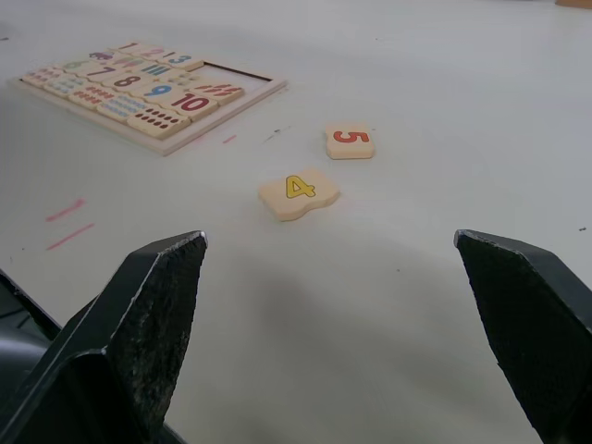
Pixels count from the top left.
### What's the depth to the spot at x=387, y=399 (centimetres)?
About 10.9cm.

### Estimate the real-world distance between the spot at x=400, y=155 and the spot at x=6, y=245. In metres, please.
About 0.207m.

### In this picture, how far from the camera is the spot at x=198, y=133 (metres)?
About 0.234m.

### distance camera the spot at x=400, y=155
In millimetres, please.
About 211mm.

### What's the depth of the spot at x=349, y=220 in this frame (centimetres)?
About 17.2cm.

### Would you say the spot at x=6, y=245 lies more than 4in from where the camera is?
Yes.

